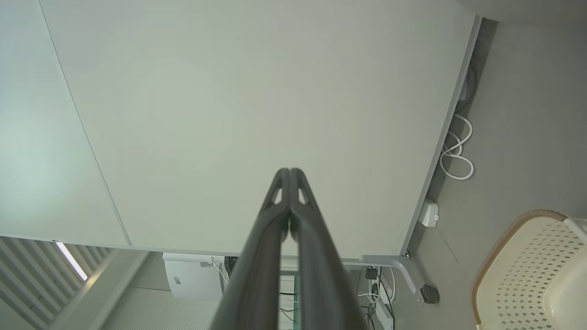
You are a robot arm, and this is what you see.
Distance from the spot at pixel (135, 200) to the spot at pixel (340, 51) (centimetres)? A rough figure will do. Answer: roughly 90 cm
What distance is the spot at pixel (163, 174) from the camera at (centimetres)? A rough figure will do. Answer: Roughly 80 cm from the viewpoint.
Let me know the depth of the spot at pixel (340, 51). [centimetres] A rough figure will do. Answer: Approximately 59 cm.
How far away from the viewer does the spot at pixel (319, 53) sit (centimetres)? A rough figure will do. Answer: Estimated at 60 cm.
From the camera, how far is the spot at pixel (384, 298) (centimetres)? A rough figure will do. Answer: The spot at pixel (384, 298) sits about 127 cm away.
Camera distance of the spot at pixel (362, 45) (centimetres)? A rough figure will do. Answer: It's roughly 59 cm from the lens.
